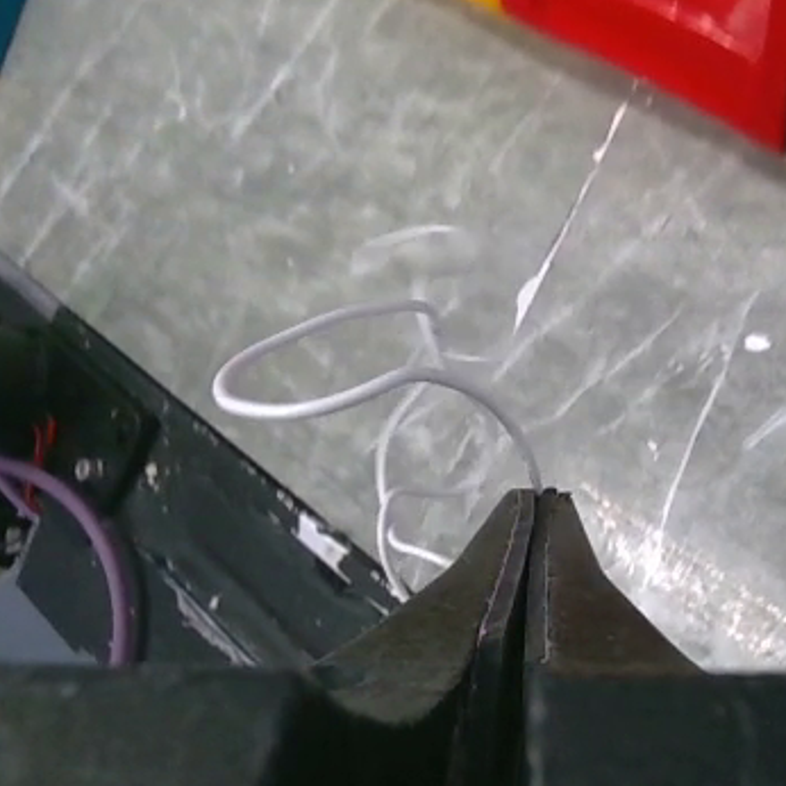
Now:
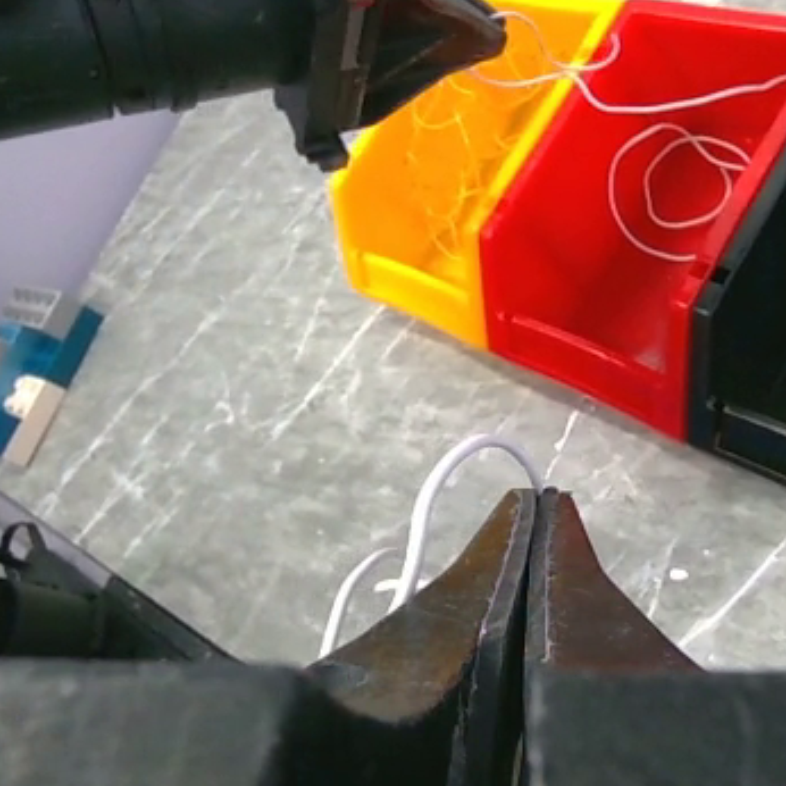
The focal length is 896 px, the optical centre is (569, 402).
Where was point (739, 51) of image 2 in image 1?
out of view
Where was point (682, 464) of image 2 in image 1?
[774, 186]
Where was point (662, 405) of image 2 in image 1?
[755, 93]
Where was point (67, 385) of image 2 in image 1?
out of view
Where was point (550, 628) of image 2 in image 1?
on the gripper
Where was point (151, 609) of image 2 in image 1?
[103, 350]
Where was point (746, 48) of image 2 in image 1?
out of view
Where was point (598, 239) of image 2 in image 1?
out of view
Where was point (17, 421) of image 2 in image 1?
out of view
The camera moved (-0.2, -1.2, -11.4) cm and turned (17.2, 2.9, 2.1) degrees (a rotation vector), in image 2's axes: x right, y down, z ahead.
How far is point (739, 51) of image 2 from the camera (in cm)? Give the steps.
Same point in image 1: out of view, so can't triangulate
Depth ≈ 40.2 cm
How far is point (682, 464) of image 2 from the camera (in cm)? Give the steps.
Same point in image 1: (774, 186)
Lens distortion: small
Without the rotation = (774, 186) rotated by (-17.2, -2.9, -2.1) degrees = (719, 454)
Shift in x = 719 - 682 = 37 px
Pixels from centre = 719 - 569 = 150 px
Depth = (focal length * move right - pixels from centre * move ahead) / shift = (896 * (-0.2) - 150 * (-11.4)) / 37 = (-179.2 - (-1710)) / 37 = 1530.8 / 37 = 41.4 cm
